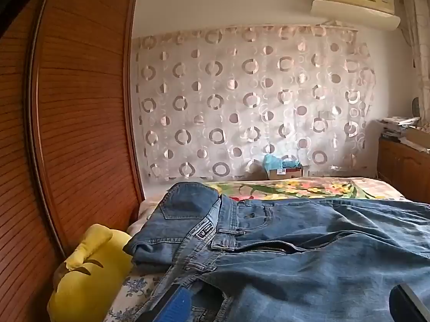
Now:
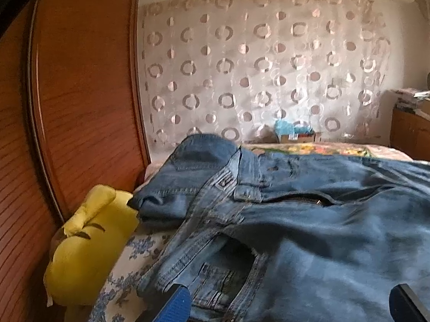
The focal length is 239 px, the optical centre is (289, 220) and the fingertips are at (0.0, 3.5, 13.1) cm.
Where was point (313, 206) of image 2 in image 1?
[278, 253]
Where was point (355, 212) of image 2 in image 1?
[311, 260]
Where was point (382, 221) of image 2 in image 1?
[335, 267]
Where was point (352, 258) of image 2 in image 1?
[304, 300]
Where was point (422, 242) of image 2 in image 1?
[371, 284]
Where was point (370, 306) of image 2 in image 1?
out of view
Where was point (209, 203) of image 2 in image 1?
[191, 251]
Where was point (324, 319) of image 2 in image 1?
out of view
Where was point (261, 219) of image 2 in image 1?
[230, 269]
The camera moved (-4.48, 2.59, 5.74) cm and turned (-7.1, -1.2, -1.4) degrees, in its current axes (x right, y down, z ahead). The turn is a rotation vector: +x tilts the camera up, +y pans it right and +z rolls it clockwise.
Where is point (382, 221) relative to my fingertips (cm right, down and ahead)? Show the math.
In image 1: (335, 267)
Lens distortion: too large to triangulate
Estimated depth: about 28.5 cm
Right of the camera: about 11.8 cm
Down from the camera: about 0.1 cm
From the fingertips = (right, down, depth) - fingertips = (11.8, 0.1, 28.5) - (0.0, 3.5, 13.1) = (11.8, -3.4, 15.4) cm
Would closing now pinch that exact spot? no
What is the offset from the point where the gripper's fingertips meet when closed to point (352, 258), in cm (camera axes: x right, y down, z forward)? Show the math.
In image 1: (304, 300)
Lens distortion: small
Without the rotation = (304, 300) rotated by (7.1, 1.2, 1.4) degrees = (307, 269)
Shift in x = 307 - 352 = -45 px
Pixels from centre = 307 - 289 = 18 px
Depth = (focal length * move right - pixels from centre * move ahead) / shift = (239 * (-4.48) - 18 * 5.74) / (-45) = (-1070.72 - 103.32) / (-45) = -1174.04 / (-45) = 26.1 cm
Right of the camera: about 7.1 cm
Down from the camera: about 4.3 cm
From the fingertips = (right, down, depth) - fingertips = (7.1, 4.3, 26.1) - (0.0, 3.5, 13.1) = (7.1, 0.8, 13.0) cm
Would closing now pinch that exact spot? no
